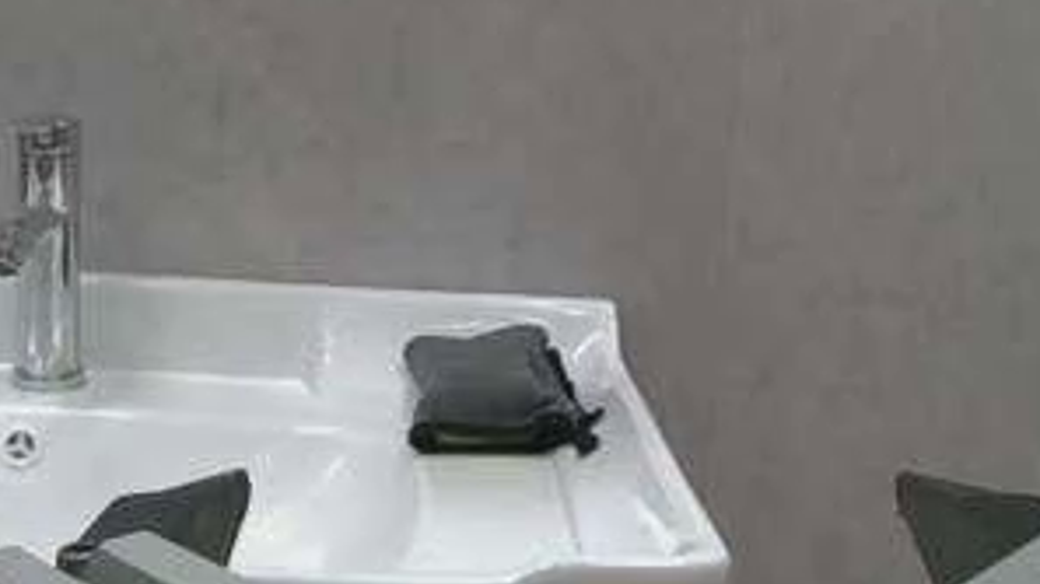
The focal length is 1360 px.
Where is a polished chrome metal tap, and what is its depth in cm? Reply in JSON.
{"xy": [29, 246], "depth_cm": 86.0}
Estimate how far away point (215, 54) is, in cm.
100.0
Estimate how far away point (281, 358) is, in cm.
99.8
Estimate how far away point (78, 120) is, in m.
0.924
